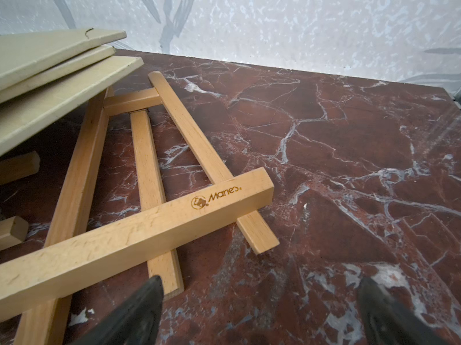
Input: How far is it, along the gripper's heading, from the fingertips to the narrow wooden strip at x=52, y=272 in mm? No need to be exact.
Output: 12 mm.
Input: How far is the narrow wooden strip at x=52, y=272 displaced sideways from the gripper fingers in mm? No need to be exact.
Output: 119 mm to the left.
